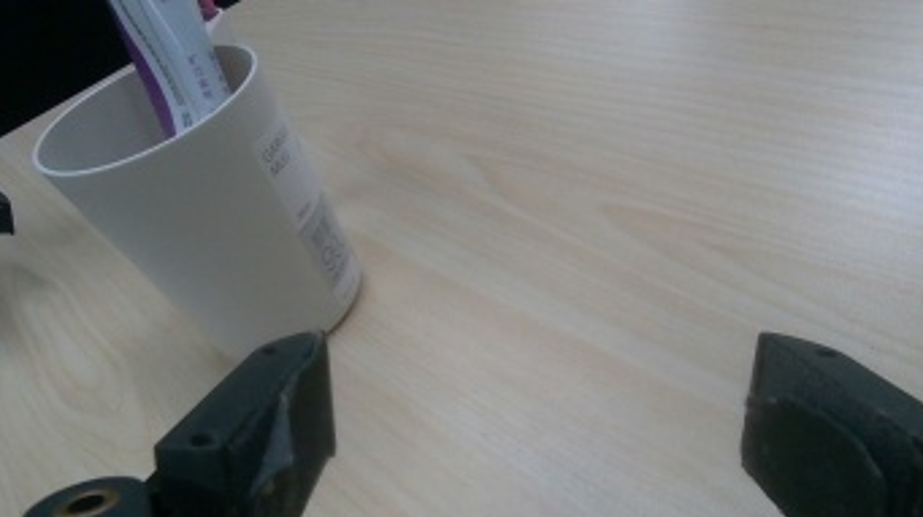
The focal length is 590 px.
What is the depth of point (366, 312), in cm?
24.6
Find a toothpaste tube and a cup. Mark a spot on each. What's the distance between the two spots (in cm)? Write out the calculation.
Toothpaste tube: pixel (190, 74), depth ≈ 19.0 cm
Cup: pixel (204, 201), depth ≈ 18.0 cm
Difference across the image ≈ 4.5 cm
Depth difference = 19.0 - 18.0 = 1.0 cm
Total distance = √(difference across the image² + depth difference²) = √(4.5² + 1.0²) = 4.6 cm
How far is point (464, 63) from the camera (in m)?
0.378
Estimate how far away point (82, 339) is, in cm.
28.6
